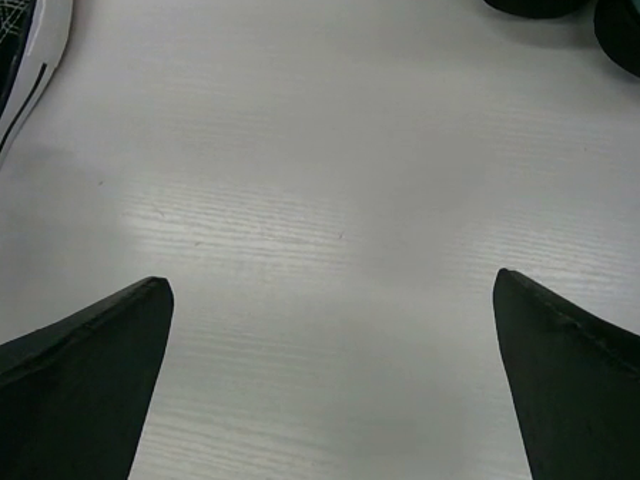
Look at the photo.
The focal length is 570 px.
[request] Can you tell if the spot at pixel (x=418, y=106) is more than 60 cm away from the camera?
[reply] Nope.
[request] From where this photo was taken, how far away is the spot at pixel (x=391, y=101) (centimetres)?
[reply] 32.9 cm.
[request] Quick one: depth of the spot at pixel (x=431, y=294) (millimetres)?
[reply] 315 mm.
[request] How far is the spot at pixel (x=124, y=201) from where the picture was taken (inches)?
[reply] 13.9 in.
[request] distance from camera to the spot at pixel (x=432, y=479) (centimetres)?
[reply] 30.6 cm.
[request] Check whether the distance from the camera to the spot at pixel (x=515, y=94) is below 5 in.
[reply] Nope.
